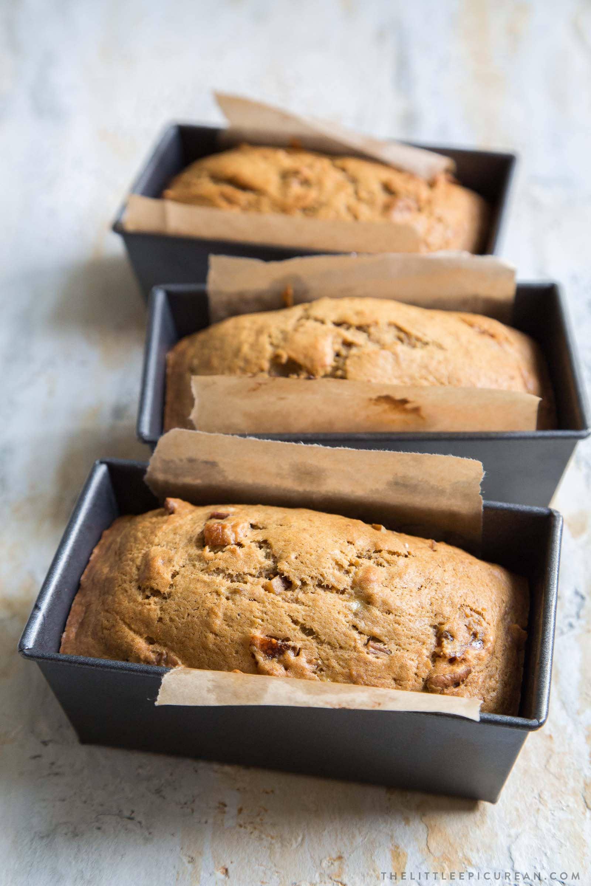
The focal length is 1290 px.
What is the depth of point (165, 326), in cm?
49.5
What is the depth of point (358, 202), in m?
0.540
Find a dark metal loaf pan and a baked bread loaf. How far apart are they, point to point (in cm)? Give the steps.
Dark metal loaf pan: at (293, 729), depth ≈ 38.3 cm
Baked bread loaf: at (301, 601), depth ≈ 38.6 cm
Offset across the image ≈ 3.8 cm
Depth offset = 38.6 − 38.3 = 0.3 cm
Total distance = √(offset across the image² + depth offset²) = √(3.8² + 0.3²) = 3.8 cm
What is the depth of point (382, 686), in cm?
37.3
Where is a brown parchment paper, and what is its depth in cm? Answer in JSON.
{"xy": [352, 408], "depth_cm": 45.2}
